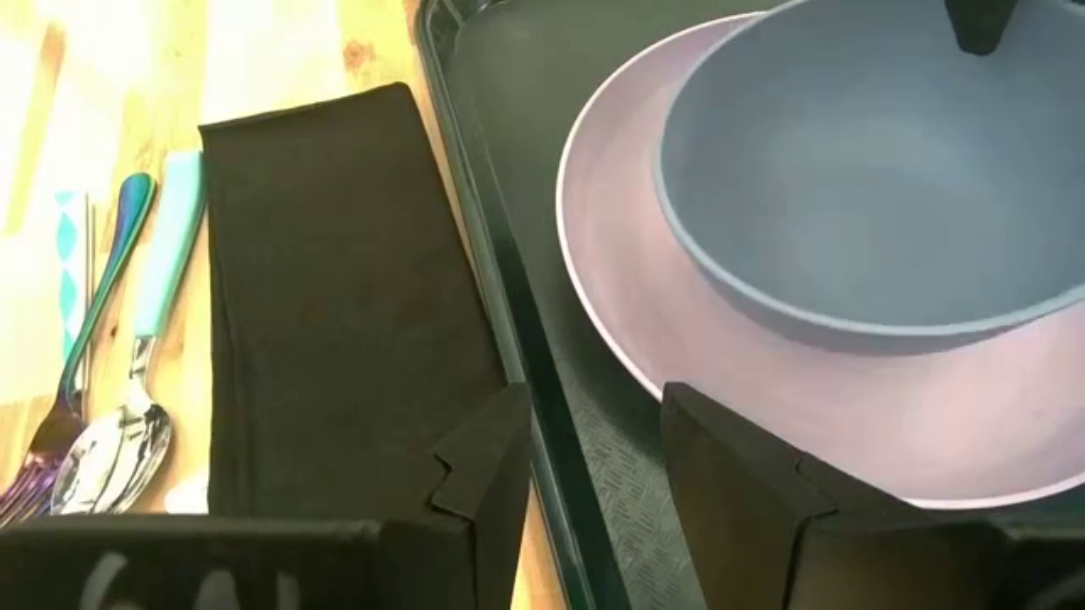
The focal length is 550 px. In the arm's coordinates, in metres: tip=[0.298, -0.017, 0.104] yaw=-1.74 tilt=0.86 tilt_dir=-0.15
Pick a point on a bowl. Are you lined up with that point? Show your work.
Bowl: at (872, 158)
Going straight down, the gripper lands at: (578, 509)
Gap right in the picture ≈ 0.127 m
Gap up in the picture ≈ 0.133 m
Picture right, in the arm's axes = (cos(yaw), sin(yaw)) = (cos(-1.74), sin(-1.74)) = (-0.168, -0.986)
Picture up, in the arm's axes = (-sin(yaw), cos(yaw)) = (0.986, -0.168)
Move = gap right · picture right + gap up · picture up = 0.127 · (-0.168, -0.986) + 0.133 · (0.986, -0.168) = (0.110, -0.148) m
Target = tip + move = (0.298, -0.017) + (0.110, -0.148) = (0.408, -0.165) m
Distance to move = √(0.110² + (-0.148)²) = 0.184 m
Lined up (within 0.02 m)? 0.184 ≥ 0.02, so no
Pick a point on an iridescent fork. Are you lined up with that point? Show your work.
Iridescent fork: at (51, 446)
Going straight down, the gripper lands at: (578, 509)
Gap right in the picture ≈ -0.222 m
Gap up in the picture ≈ 0.024 m
Picture right, in the arm's axes = (cos(yaw), sin(yaw)) = (cos(-1.74), sin(-1.74)) = (-0.168, -0.986)
Picture up, in the arm's axes = (-sin(yaw), cos(yaw)) = (0.986, -0.168)
Move = gap right · picture right + gap up · picture up = -0.222 · (-0.168, -0.986) + 0.024 · (0.986, -0.168) = (0.061, 0.215) m
Target = tip + move = (0.298, -0.017) + (0.061, 0.215) = (0.359, 0.198) m
Distance to move = √(0.061² + 0.215²) = 0.223 m
Lined up (within 0.02 m)? 0.223 ≥ 0.02, so no
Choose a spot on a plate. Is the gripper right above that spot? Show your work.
Plate: at (951, 424)
Going straight down, the gripper lands at: (578, 509)
Gap right in the picture ≈ 0.151 m
Gap up in the picture ≈ 0.030 m
Picture right, in the arm's axes = (cos(yaw), sin(yaw)) = (cos(-1.74), sin(-1.74)) = (-0.168, -0.986)
Picture up, in the arm's axes = (-sin(yaw), cos(yaw)) = (0.986, -0.168)
Move = gap right · picture right + gap up · picture up = 0.151 · (-0.168, -0.986) + 0.030 · (0.986, -0.168) = (0.004, -0.154) m
Target = tip + move = (0.298, -0.017) + (0.004, -0.154) = (0.302, -0.171) m
Distance to move = √(0.004² + (-0.154)²) = 0.154 m
Lined up (within 0.02 m)? 0.154 ≥ 0.02, so no
